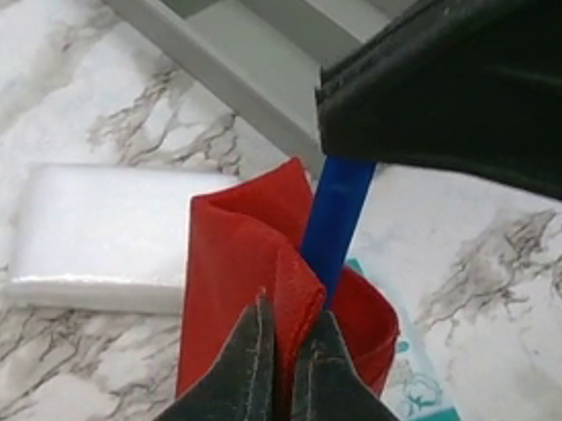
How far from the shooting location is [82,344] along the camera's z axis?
0.349m

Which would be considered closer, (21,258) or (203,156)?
(21,258)

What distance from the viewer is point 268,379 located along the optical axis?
10.8cm

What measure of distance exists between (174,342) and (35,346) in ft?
0.191

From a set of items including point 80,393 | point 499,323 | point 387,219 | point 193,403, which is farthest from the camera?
point 387,219

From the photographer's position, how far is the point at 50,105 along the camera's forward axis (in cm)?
42.4

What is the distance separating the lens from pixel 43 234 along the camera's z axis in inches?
13.92

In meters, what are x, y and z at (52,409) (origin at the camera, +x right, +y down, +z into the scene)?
(-0.093, 0.081, 0.330)

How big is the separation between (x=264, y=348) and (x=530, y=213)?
33.8cm

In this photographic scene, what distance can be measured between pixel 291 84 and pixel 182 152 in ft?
0.261

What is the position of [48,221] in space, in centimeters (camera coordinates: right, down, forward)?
(-10.2, 0.5, 35.7)

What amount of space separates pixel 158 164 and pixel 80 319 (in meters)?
0.094

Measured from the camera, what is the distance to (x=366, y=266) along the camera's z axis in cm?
39.2

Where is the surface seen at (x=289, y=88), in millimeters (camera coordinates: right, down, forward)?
(5, -68, 454)

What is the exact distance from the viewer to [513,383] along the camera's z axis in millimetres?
366

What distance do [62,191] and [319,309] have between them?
254mm

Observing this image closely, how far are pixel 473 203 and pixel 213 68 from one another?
15.5 cm

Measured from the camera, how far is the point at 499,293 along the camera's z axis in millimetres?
395

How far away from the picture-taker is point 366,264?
0.393m

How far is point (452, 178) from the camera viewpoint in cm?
43.4

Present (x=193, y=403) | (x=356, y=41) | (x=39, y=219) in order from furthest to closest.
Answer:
(x=356, y=41) → (x=39, y=219) → (x=193, y=403)

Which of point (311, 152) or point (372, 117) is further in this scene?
point (311, 152)

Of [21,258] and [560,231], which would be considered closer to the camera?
[21,258]
